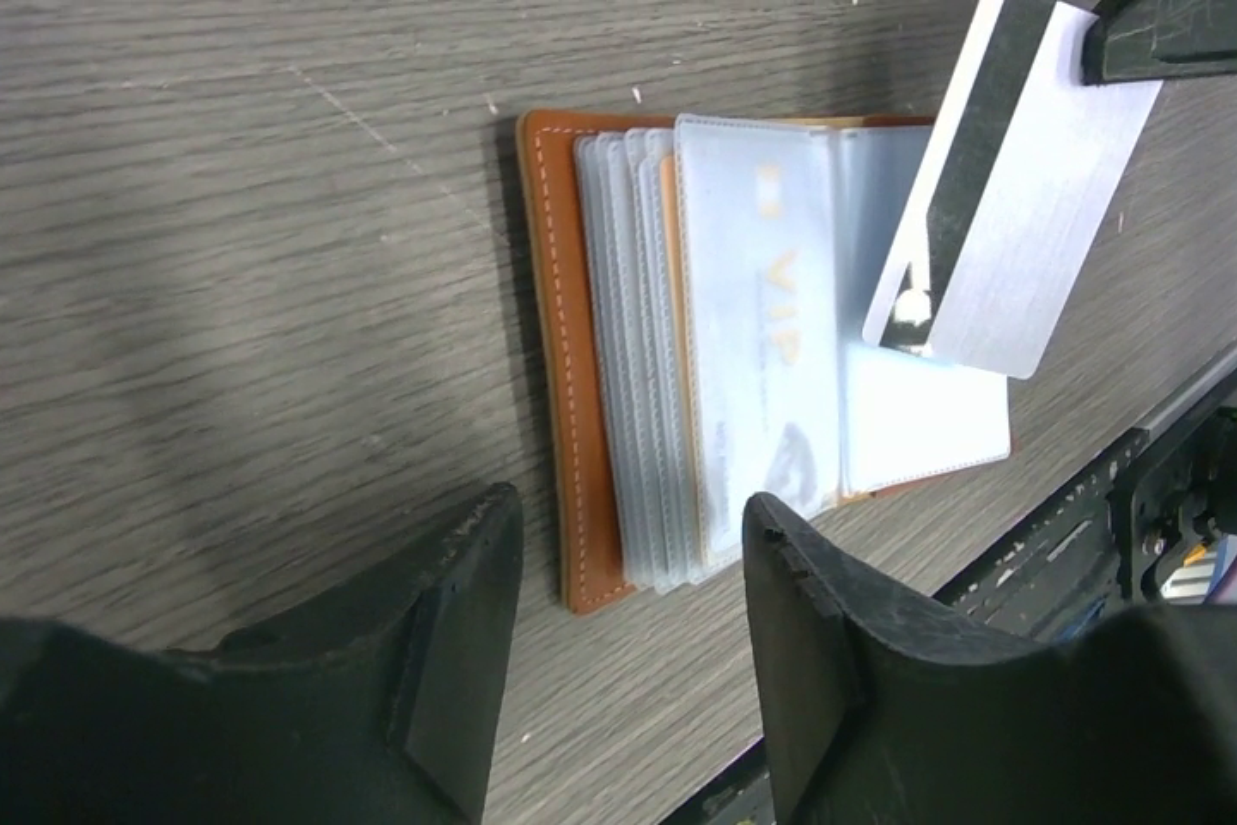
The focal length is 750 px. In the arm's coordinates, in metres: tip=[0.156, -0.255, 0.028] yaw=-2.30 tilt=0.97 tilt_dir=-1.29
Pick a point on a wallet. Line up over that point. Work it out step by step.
Wallet: pixel (713, 222)
Where the gripper would land: (611, 501)
Error right in the picture ~ 0.013 m
Error up in the picture ~ 0.056 m
Picture right, in the arm's axes = (cos(yaw), sin(yaw)) = (cos(-2.30), sin(-2.30)) = (-0.666, -0.746)
Picture up, in the arm's axes = (-sin(yaw), cos(yaw)) = (0.746, -0.666)
Move = error right * picture right + error up * picture up = 0.013 * (-0.666, -0.746) + 0.056 * (0.746, -0.666) = (0.033, -0.047) m
Goal = tip + move = (0.156, -0.255) + (0.033, -0.047) = (0.189, -0.302) m
Distance to move = sqrt(0.033**2 + (-0.047)**2) = 0.057 m
Lined up before the move (within 0.02 m)? 0.057 >= 0.02, so no
